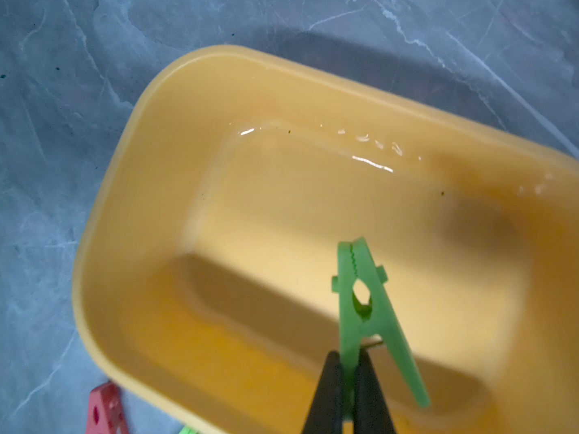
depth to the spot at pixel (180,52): 233 mm.
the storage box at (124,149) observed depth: 145 mm.
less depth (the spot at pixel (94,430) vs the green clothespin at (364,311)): The green clothespin at (364,311).
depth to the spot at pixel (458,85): 167 mm.
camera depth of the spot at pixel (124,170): 148 mm.
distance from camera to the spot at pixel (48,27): 275 mm.
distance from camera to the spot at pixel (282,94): 158 mm.
